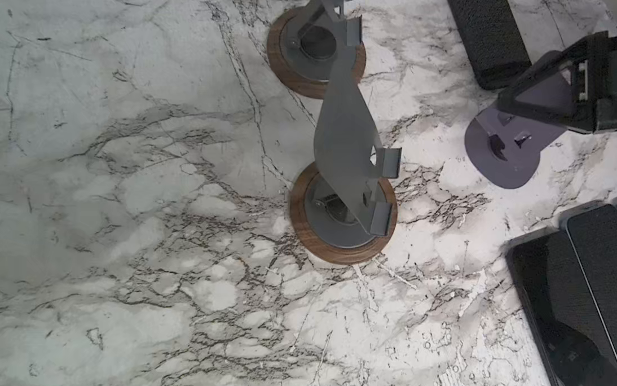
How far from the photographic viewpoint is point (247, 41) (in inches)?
15.10

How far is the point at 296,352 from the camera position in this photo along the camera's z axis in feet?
0.964

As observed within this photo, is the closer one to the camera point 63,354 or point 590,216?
point 63,354

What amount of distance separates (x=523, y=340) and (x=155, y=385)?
299mm

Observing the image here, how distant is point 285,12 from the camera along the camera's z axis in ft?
1.276

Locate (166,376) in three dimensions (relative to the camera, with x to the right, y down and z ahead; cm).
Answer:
(-9.8, 12.4, 28.7)

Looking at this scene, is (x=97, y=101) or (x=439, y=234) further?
(x=97, y=101)

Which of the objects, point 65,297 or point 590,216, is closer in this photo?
point 65,297

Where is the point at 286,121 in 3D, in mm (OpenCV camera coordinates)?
(-15, -59, 359)

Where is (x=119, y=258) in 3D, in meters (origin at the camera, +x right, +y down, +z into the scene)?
(-0.135, 0.047, 0.313)

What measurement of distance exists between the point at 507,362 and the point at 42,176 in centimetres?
39.7

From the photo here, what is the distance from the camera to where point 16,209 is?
0.322 meters

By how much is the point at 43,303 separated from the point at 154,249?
75 millimetres

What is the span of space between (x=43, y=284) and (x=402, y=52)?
0.355 m

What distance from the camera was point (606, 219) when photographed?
0.335 metres

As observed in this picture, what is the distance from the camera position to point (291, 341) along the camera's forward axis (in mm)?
296

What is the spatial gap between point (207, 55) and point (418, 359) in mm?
311

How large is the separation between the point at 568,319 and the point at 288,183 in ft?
0.921

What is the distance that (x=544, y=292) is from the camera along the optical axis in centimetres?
30.9

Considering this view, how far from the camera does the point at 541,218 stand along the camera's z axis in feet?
1.123

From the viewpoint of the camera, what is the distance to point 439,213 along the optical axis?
338mm

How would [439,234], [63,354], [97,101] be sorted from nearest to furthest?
[63,354] < [439,234] < [97,101]

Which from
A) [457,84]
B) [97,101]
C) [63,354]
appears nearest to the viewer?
[63,354]
